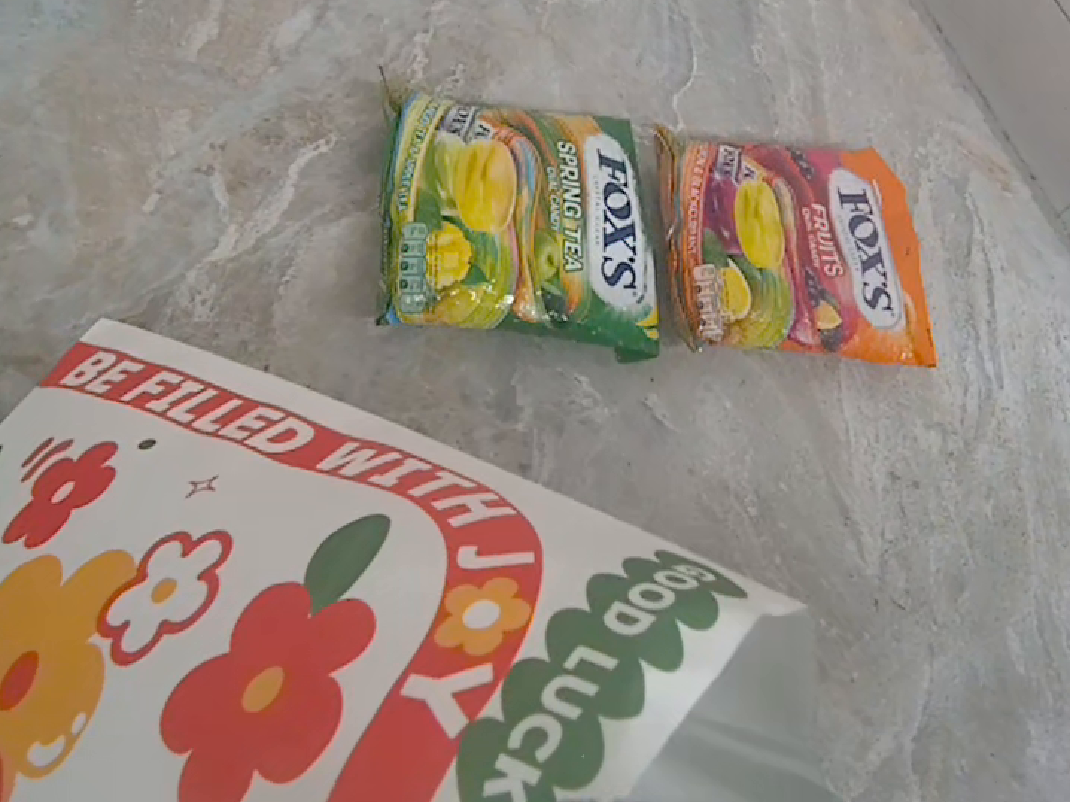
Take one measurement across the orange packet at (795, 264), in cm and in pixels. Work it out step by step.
Real size ~ 12.1 cm
Edges: (787, 351), (806, 146)
Size in pixels = sqrt((806 - 787)**2 + (351 - 146)**2) = 206 px
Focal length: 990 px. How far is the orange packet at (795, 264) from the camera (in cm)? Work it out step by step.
Distance = focal length * real size / size in pixels = 990 * 12.1 / 206 = 58.2 cm
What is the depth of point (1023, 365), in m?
0.604
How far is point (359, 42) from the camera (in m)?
0.559
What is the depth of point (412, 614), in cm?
16.2
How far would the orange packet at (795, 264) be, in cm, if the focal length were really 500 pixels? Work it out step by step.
Distance = focal length * real size / size in pixels = 500 * 12.1 / 206 = 29.4 cm
